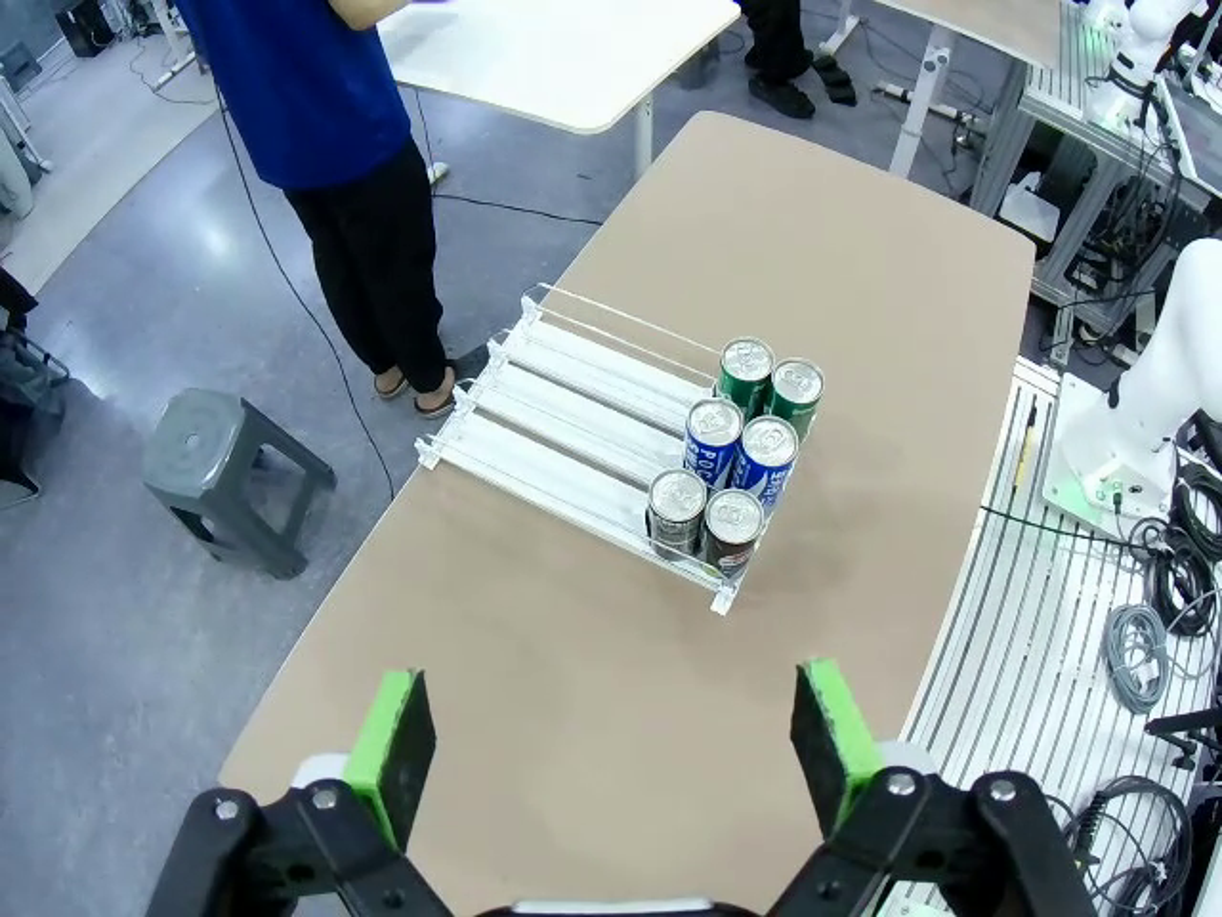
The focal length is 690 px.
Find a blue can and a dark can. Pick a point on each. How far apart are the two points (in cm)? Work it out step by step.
Blue can: pixel (766, 457), depth ≈ 59.8 cm
Dark can: pixel (736, 514), depth ≈ 59.3 cm
Gap in the image plane ≈ 5.7 cm
Depth gap = 59.8 - 59.3 = 0.5 cm
Total distance = sqrt(gap in the image plane^2 + depth gap^2) = sqrt(5.7^2 + 0.5^2) = 5.7 cm
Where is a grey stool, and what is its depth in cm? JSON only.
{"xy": [210, 438], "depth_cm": 133.6}
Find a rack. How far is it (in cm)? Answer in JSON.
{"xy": [569, 421], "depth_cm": 77.6}
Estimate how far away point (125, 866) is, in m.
1.25
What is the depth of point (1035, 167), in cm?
190.1
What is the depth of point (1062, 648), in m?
0.76
